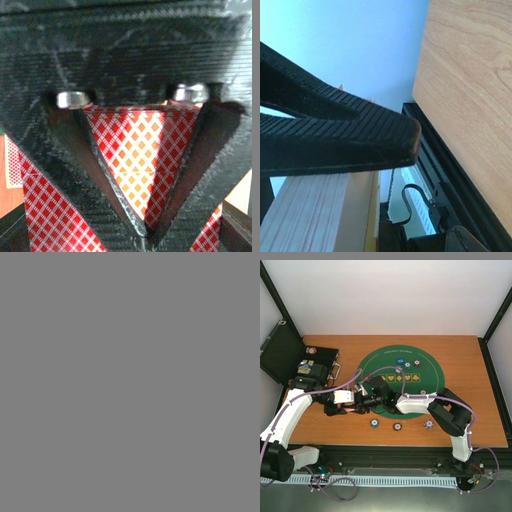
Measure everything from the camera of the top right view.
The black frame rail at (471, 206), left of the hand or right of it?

right

